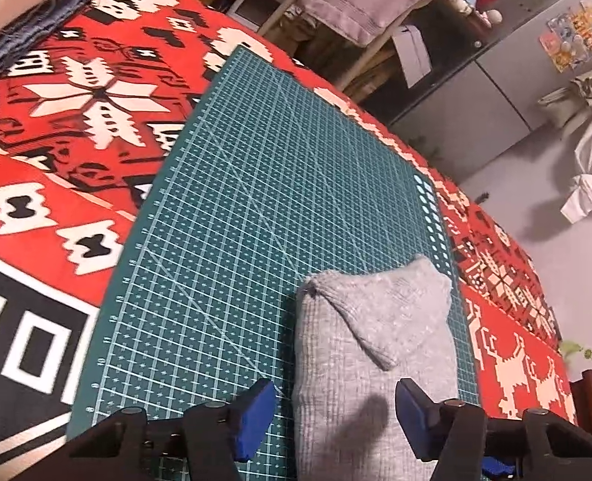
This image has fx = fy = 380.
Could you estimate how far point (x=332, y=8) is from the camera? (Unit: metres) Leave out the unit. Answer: 1.013
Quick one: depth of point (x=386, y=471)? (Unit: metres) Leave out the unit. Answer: 0.142
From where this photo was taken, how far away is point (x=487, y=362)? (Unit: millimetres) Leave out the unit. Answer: 330
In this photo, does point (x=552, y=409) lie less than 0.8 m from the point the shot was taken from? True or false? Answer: True.
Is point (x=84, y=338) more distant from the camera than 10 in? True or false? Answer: False.
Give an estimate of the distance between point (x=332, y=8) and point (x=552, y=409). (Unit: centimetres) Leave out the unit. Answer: 115.8
